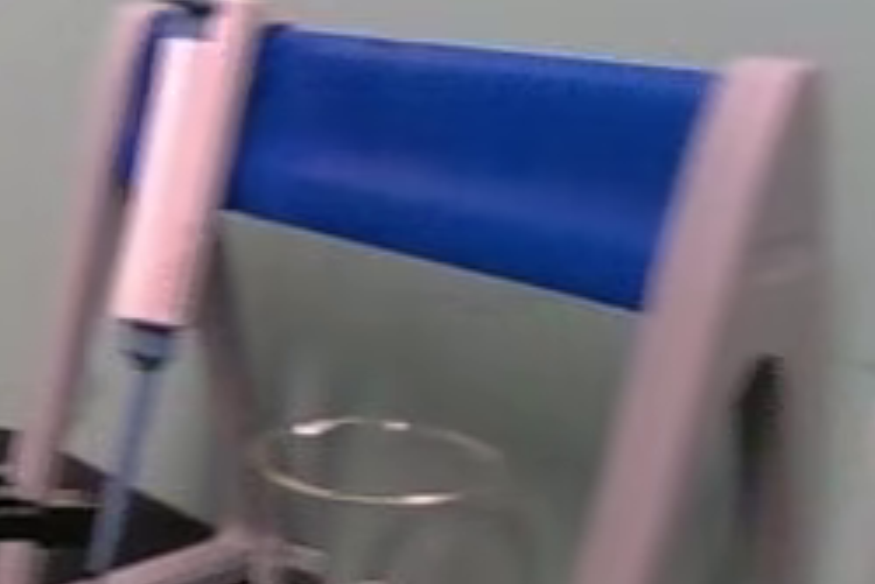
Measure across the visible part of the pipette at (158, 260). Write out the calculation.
Actual size ≈ 3.1 cm
Edge pixels: (121, 252), (203, 271)
Size in the image = √((203 - 121)² + (271 - 252)²) = 84 px
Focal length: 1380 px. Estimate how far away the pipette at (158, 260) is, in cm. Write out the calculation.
Distance = focal length · actual size / size in the image = 1380 · 3.1 / 84 = 50.9 cm
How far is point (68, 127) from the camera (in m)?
0.776
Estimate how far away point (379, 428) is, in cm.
56.2
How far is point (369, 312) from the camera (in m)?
0.631
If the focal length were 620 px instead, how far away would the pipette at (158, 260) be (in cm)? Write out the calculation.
Distance = focal length · actual size / size in the image = 620 · 3.1 / 84 = 22.9 cm
